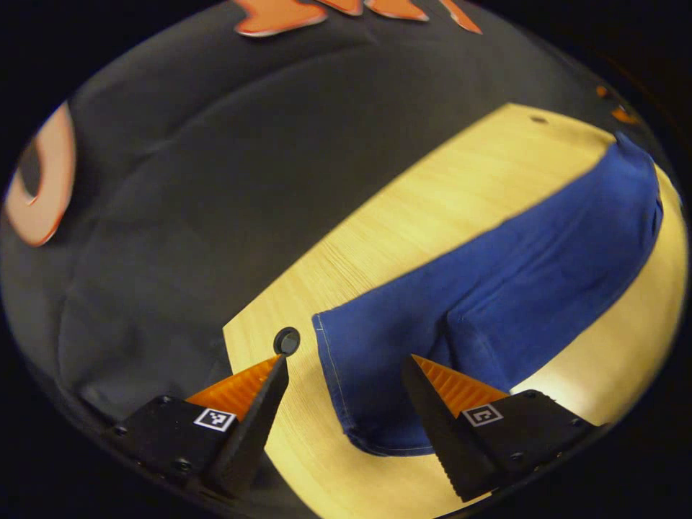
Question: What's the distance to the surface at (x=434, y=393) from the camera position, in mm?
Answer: Around 89 mm.

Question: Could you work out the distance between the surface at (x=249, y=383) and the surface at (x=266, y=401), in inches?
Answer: Approximately 0.7 in.

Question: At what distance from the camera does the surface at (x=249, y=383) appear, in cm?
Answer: Its depth is about 10.0 cm.

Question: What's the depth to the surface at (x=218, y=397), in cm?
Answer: It's roughly 7.8 cm from the lens.

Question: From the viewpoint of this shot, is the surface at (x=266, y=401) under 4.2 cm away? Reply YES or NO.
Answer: NO

